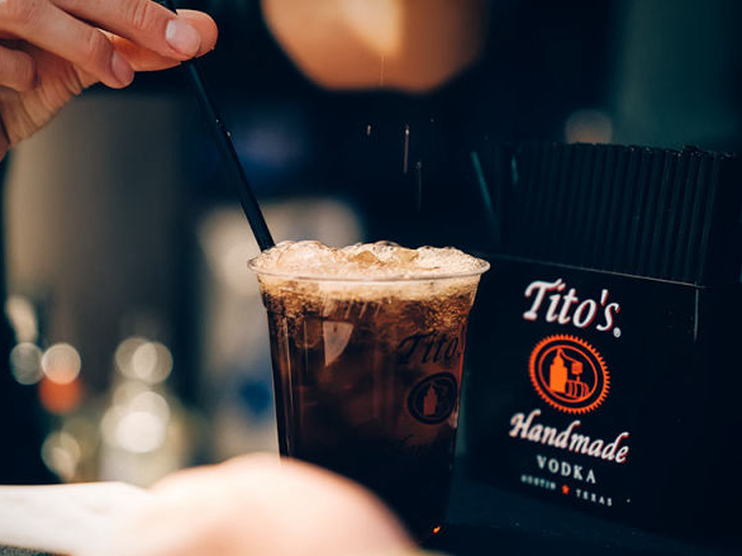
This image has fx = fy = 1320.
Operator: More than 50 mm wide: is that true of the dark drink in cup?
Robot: Yes.
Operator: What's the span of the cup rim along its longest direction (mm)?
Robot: 91 mm.
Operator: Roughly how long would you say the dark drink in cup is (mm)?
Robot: 116 mm.
